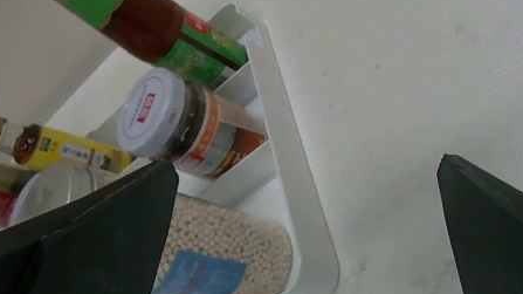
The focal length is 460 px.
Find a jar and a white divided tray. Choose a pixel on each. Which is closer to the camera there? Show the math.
Jar: at (177, 122), depth ≈ 29.3 cm
White divided tray: at (268, 197), depth ≈ 33.7 cm
Comparison: 29.3 < 33.7
Answer: jar
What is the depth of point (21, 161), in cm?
38.8
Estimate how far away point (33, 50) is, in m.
0.651
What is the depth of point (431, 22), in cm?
30.7
